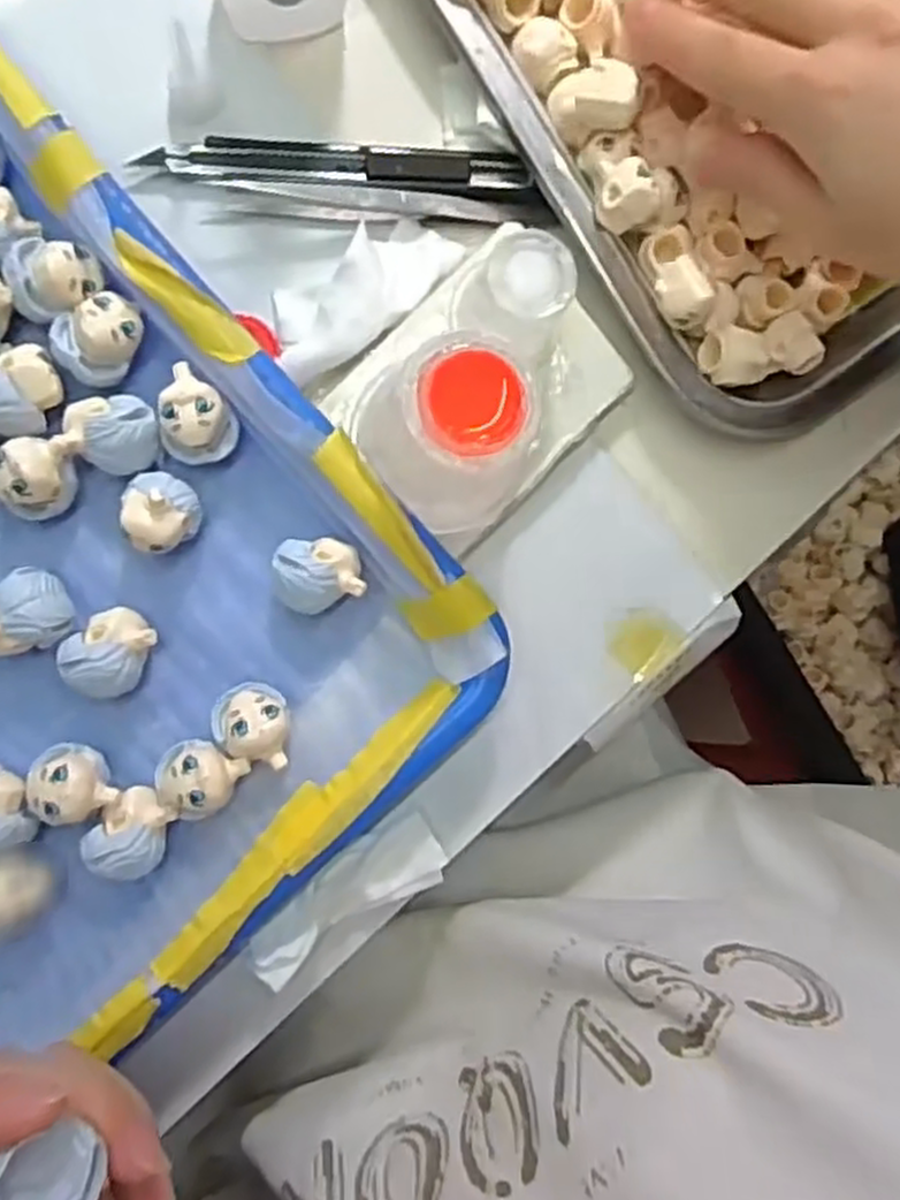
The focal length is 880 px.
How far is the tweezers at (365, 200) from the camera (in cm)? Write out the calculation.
Edge pixels: (228, 196), (550, 214)
Actual size parallel to the image plane: about 11.0 cm
Apparent size = sqrt((550 - 228)^2 + (214 - 196)^2) = 323 px
Depth = focal length * actual size / apparent size = 880 * 11.0 / 323 = 30.0 cm
